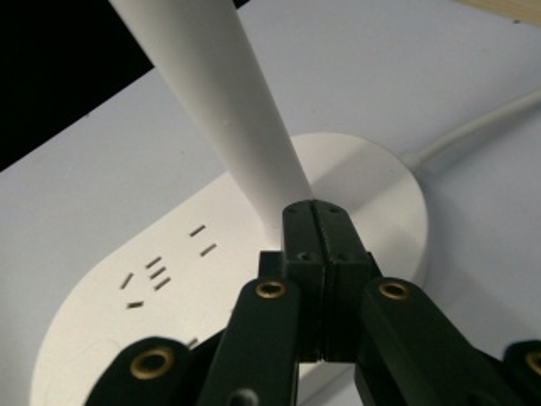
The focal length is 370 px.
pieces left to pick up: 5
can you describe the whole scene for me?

a closed black gripper with brass-coloured joints reaches in from the bottom over a rounded white base with a thick white post rising from it. several small dark staple-like pieces are scattered on the base, and a white cable runs off to the right. it all sits on a pale surface, with a black area in the top left corner.

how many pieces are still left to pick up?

there are 5 pieces left to pick up.

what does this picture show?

it shows a black gripper in front of a white stand with small staple-like pieces scattered on its base.

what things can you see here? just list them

a black gripper, a white base with a post, small dark staple-like bits, a white cable

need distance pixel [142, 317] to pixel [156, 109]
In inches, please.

7.2 inches

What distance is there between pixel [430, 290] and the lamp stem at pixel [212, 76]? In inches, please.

4.8 inches

